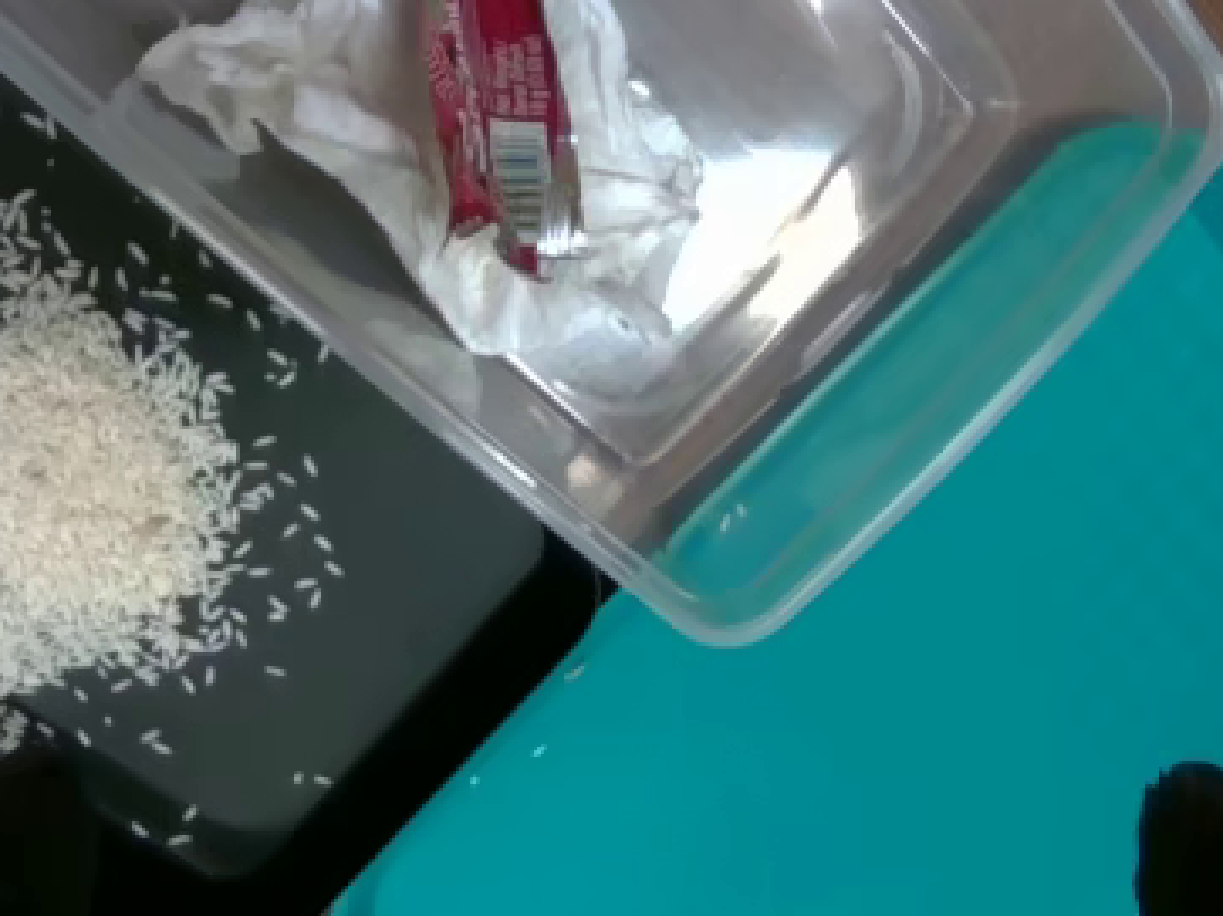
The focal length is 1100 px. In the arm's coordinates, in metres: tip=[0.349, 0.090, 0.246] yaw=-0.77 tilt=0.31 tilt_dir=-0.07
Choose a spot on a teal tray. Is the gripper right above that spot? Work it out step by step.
Teal tray: at (991, 687)
Where the gripper would land: (433, 332)
Offset right in the picture ≈ 0.204 m
Offset up in the picture ≈ -0.147 m
Picture right, in the arm's axes = (cos(yaw), sin(yaw)) = (cos(-0.77), sin(-0.77)) = (0.718, -0.696)
Picture up, in the arm's axes = (-sin(yaw), cos(yaw)) = (0.696, 0.718)
Move = offset right * picture right + offset up * picture up = 0.204 * (0.718, -0.696) + (-0.147) * (0.696, 0.718) = (0.044, -0.248) m
Goal = tip + move = (0.349, 0.090) + (0.044, -0.248) = (0.393, -0.158) m
Length of the move = sqrt(0.044^2 + (-0.248)^2) = 0.252 m
Lined up (within 0.02 m)? 0.252 >= 0.02, so no
